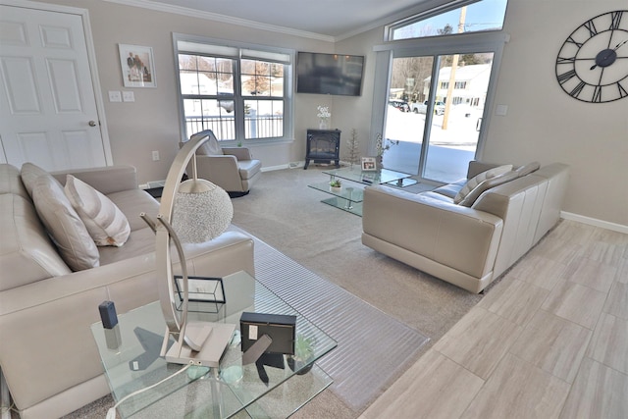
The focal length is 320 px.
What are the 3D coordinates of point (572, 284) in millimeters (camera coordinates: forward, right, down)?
(2430, 1968, 568)

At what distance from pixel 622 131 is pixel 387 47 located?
10.8 feet

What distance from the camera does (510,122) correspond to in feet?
13.3

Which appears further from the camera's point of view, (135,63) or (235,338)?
(135,63)

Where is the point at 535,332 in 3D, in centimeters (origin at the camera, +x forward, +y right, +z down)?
(191, 133, 74)

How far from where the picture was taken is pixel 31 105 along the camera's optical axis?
3443mm

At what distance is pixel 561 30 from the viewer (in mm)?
3518

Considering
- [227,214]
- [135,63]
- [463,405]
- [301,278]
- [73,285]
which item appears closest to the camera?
[227,214]

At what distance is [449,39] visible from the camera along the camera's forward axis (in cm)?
447

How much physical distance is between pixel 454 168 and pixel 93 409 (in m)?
4.99

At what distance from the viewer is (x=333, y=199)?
4.19 meters

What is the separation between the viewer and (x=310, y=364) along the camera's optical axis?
1165 millimetres

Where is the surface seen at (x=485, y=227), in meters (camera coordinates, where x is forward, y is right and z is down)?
(2.01, 1.08, 0.11)

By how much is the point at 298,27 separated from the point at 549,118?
382 cm

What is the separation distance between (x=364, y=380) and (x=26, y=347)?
1371 millimetres

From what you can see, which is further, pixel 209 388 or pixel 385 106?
pixel 385 106

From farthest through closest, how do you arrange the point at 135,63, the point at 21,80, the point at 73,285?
the point at 135,63
the point at 21,80
the point at 73,285

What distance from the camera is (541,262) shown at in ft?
8.99

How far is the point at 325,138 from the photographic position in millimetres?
5930

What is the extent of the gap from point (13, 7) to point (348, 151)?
482 centimetres

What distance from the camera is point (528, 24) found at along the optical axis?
12.2 ft

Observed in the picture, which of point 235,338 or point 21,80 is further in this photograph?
point 21,80

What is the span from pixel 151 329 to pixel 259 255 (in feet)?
5.11
